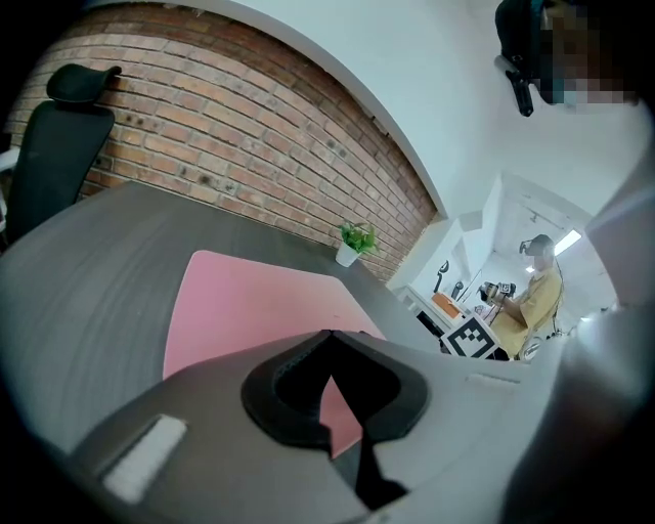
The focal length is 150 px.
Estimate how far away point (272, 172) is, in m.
0.55
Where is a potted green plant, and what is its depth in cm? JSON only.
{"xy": [358, 237], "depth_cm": 69.8}
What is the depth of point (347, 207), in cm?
79.0
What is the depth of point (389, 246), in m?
1.14
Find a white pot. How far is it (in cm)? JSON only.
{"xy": [346, 255], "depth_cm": 69.2}
